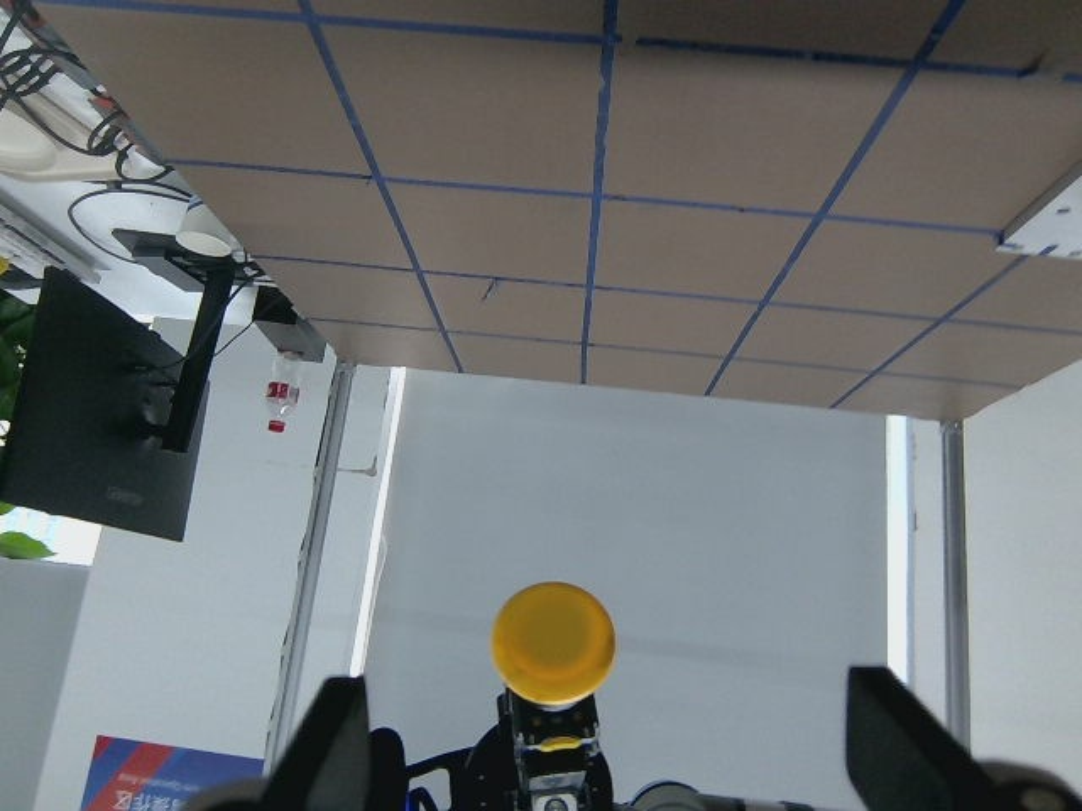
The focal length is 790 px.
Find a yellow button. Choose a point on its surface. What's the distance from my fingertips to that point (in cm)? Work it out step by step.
Where the fingertips would meet: at (602, 688), depth ≈ 16.0 cm
Yellow button: at (553, 634), depth ≈ 31.1 cm
Forward = object depth - fingertip depth = 31.1 - 16.0 = 15.1 cm
Right of the fingertips ≈ -0.8 cm
Down from the fingertips ≈ 3.3 cm
Total distance = √(forward² + right² + down²) = √(15.1² + (-0.8)² + 3.3²) = 15.5 cm
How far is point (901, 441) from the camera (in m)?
2.657
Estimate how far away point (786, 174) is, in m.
0.779
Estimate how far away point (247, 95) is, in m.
0.742
